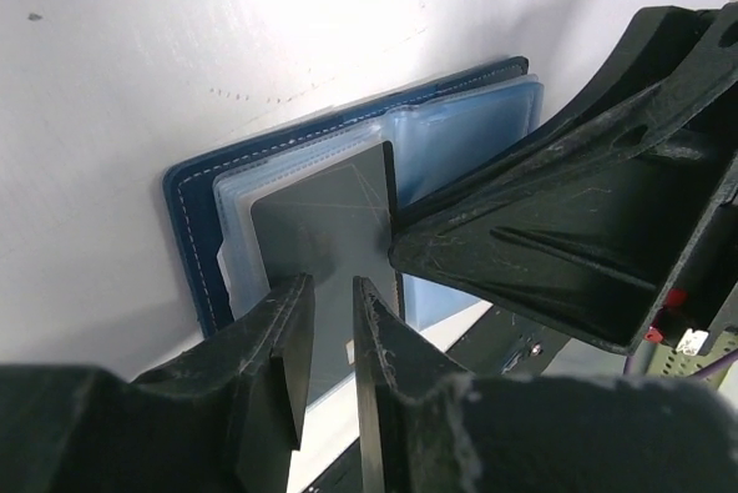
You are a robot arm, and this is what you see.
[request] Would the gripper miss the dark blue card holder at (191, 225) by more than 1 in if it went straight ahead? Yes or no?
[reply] Yes
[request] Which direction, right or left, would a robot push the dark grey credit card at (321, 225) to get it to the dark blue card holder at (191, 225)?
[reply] Left
